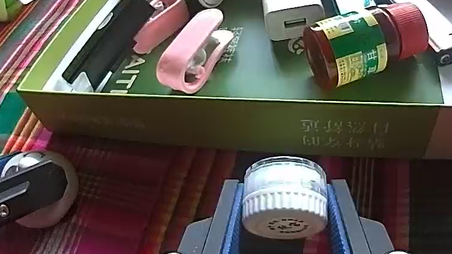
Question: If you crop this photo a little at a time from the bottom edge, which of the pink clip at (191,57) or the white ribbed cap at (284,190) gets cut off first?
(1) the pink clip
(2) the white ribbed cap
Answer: (2) the white ribbed cap

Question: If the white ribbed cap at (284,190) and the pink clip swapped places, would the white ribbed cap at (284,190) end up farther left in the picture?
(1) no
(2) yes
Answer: (2) yes

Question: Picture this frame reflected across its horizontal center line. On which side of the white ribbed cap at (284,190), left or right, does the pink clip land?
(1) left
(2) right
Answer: (1) left

